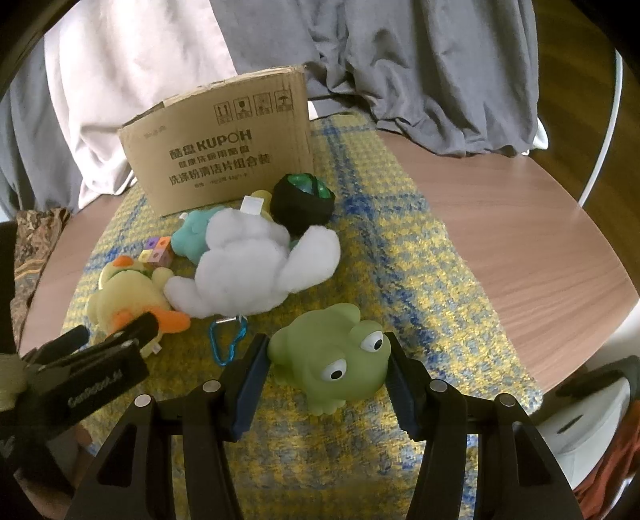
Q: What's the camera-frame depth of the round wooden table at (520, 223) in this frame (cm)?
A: About 25.6 centimeters.
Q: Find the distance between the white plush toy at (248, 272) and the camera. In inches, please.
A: About 6.4 inches.
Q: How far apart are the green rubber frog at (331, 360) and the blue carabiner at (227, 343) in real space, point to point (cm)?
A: About 12.9 centimeters.
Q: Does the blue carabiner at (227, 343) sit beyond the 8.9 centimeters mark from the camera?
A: Yep.
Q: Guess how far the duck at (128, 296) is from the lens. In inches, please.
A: About 5.9 inches.
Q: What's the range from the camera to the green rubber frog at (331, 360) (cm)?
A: About 8.3 centimeters.
